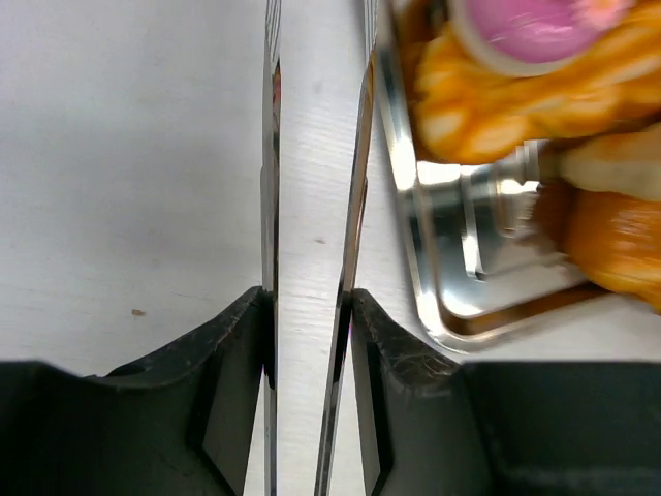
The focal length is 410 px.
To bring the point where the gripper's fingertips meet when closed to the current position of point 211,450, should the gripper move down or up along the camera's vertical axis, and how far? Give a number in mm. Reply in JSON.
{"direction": "down", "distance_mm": 22}

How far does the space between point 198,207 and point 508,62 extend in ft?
0.531

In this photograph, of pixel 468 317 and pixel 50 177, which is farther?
pixel 468 317

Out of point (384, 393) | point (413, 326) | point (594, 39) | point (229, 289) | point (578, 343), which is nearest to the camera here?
point (384, 393)

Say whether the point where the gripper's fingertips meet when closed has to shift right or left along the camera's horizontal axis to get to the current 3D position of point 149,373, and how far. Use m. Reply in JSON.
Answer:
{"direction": "left", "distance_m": 0.026}

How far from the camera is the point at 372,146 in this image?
223 millimetres

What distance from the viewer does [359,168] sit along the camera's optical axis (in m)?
0.225

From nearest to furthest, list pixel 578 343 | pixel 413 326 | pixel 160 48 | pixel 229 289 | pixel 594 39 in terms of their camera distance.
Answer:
pixel 594 39
pixel 160 48
pixel 229 289
pixel 413 326
pixel 578 343

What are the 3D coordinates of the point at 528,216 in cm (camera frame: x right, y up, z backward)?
(12.7, 2.2, -25.0)

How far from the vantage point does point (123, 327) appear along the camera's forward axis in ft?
0.719

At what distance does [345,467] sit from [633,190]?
233 millimetres

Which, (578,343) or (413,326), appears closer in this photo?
(413,326)

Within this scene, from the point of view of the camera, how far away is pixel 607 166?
211mm

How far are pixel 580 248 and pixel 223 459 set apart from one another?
0.230 m

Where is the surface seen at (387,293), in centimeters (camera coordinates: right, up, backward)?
(3.9, -2.5, -24.4)

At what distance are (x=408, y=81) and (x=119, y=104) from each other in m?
0.147

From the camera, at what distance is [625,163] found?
204mm

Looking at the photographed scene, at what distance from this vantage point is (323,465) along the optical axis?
26.1 cm

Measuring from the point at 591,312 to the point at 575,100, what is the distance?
146 millimetres

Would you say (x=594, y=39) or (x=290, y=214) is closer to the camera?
(x=594, y=39)

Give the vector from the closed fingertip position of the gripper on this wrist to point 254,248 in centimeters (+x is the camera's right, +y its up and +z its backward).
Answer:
(-3.2, 1.9, -7.4)

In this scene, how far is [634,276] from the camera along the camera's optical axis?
0.742 feet

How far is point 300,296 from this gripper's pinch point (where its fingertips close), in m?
0.085

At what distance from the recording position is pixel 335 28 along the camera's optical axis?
207 millimetres

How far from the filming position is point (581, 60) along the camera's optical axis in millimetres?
205

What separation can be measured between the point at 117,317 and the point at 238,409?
0.477 ft

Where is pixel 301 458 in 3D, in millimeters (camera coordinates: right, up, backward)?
(-14, -132, -257)
